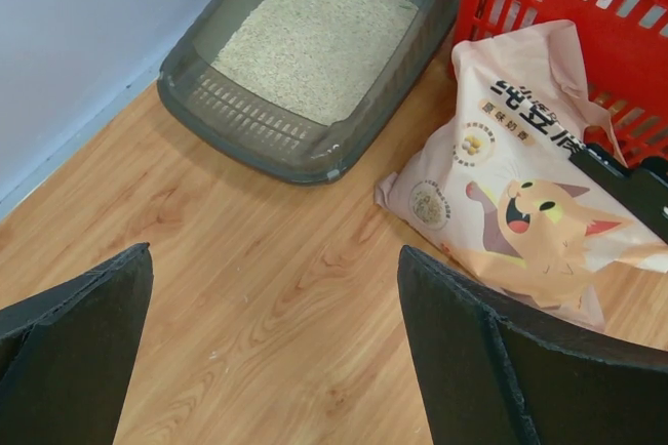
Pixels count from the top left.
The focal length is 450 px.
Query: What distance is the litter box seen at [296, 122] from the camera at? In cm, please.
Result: 47.3 cm
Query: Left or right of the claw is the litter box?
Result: right
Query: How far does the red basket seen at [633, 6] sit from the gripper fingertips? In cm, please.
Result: 35.3 cm
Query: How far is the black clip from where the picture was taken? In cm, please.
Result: 31.9 cm
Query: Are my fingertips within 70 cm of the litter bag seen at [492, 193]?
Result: yep
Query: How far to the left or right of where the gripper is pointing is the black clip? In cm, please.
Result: right by 27.1 cm
